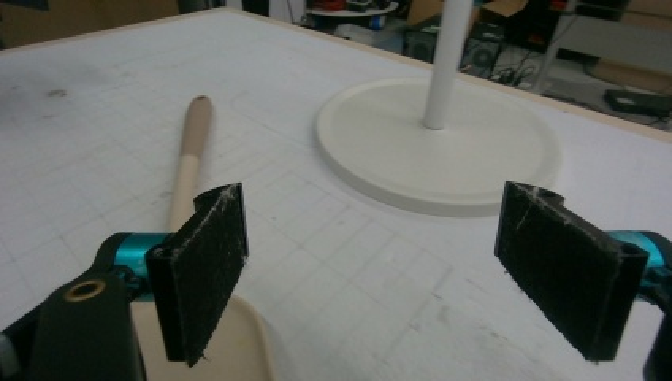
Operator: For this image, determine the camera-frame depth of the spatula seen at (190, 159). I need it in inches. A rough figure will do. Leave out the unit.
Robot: 10
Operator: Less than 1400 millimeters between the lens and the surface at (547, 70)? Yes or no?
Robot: no
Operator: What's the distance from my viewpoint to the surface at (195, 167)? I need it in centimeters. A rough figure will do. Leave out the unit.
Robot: 25
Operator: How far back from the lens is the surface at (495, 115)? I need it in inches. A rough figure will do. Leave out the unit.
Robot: 13
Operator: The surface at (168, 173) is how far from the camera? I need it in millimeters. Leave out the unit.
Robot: 263
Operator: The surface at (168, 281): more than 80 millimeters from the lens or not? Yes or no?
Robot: no
